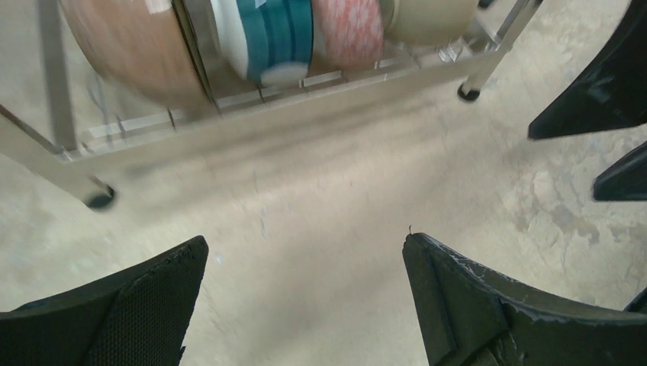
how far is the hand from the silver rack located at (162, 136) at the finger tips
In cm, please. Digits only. 15
